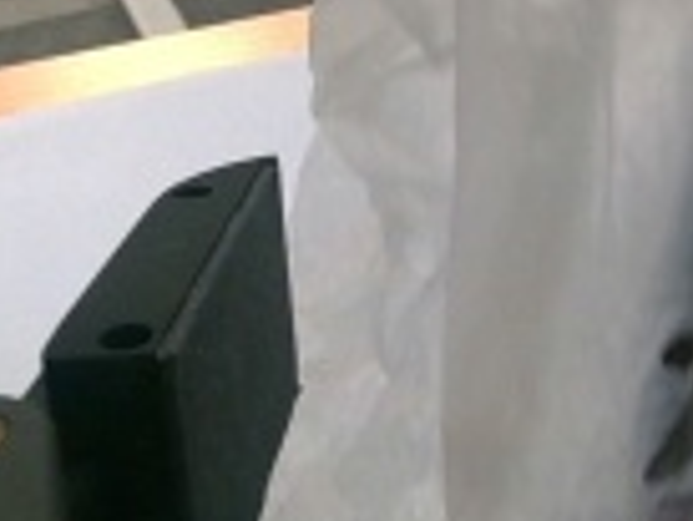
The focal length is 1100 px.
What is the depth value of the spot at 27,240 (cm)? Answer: Close to 41.1 cm.
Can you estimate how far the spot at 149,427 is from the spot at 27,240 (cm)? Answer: 34.5 cm
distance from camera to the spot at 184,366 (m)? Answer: 0.083 m or so.
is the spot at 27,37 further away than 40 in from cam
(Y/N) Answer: Y
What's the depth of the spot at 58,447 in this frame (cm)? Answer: Somewhere near 8.4 cm.
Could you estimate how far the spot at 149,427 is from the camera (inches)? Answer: 3.2 in, roughly.
